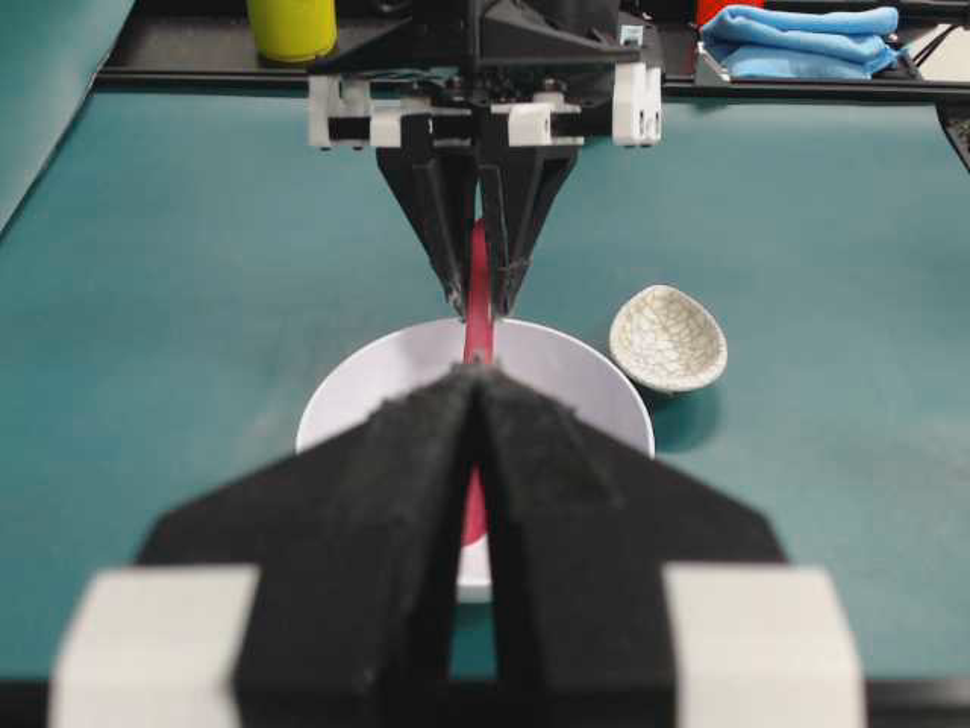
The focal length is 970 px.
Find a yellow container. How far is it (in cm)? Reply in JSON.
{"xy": [291, 25], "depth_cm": 81.5}
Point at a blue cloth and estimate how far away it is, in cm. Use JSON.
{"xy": [804, 37], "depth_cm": 82.2}
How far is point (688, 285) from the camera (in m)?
0.602
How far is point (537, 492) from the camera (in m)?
0.072
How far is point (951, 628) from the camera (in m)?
0.418
